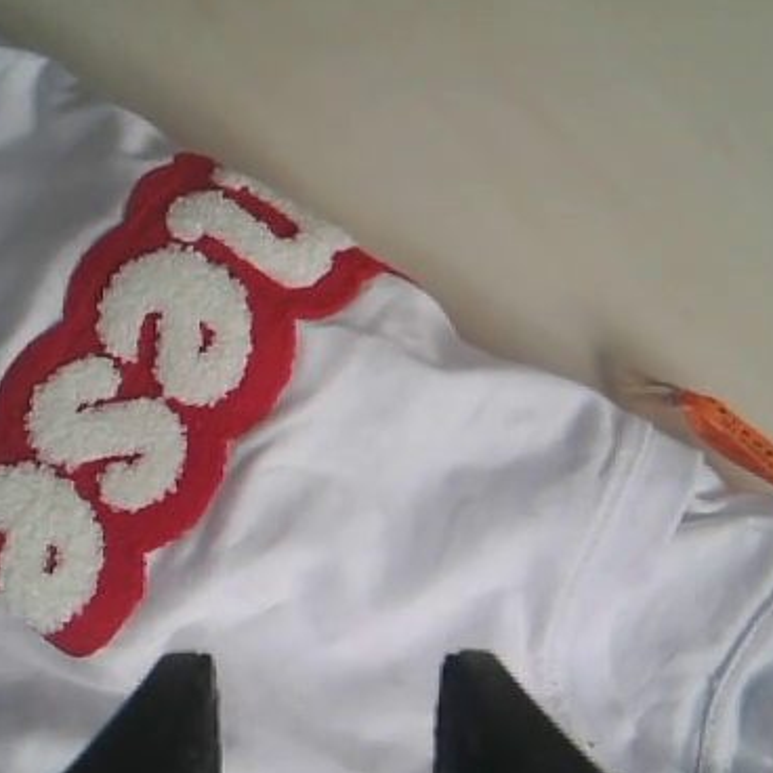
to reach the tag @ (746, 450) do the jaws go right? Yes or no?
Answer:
Yes.
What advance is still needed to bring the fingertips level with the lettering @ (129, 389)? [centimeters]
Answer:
I'd say 16.4 centimeters.
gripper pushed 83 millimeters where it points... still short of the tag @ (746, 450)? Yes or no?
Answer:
Yes.
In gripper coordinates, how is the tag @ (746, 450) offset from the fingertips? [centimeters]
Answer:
You'd move 12.8 centimeters right, 3.9 centimeters down and 18.9 centimeters forward.
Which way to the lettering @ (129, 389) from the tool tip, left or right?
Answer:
Left, judging by the image.
